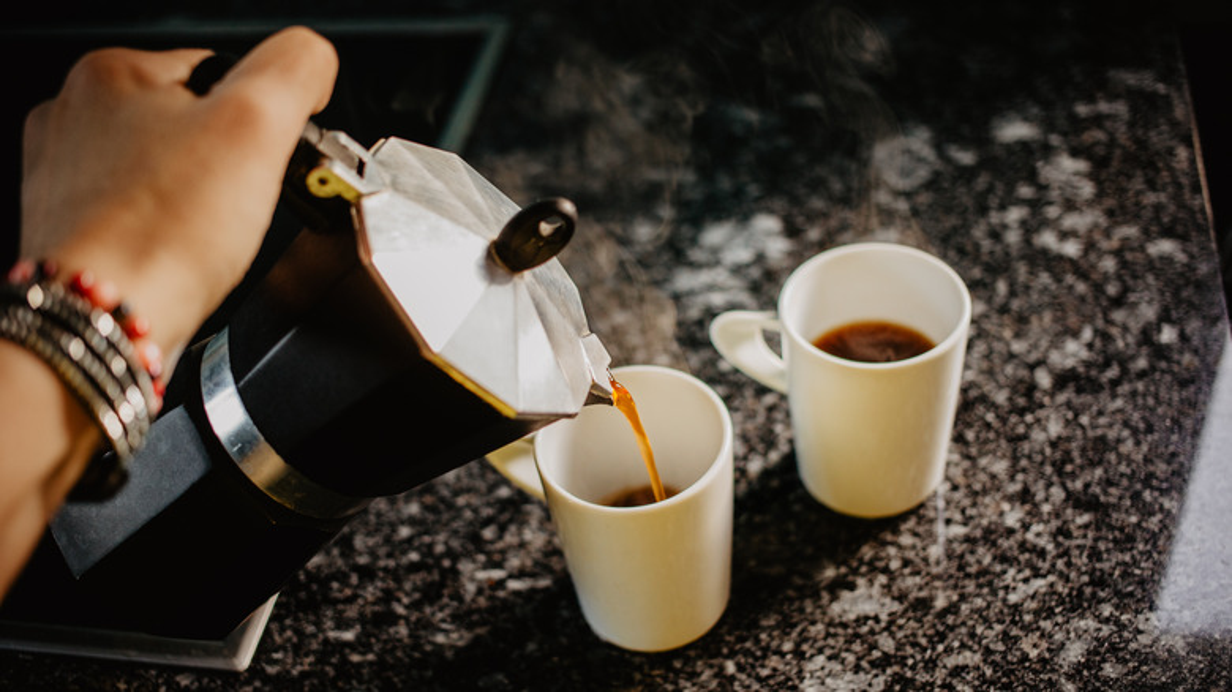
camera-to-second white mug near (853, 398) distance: 49 cm
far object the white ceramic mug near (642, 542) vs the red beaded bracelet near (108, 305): The white ceramic mug
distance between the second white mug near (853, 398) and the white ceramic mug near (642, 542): 10 cm
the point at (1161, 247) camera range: 66 cm
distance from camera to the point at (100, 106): 39 cm
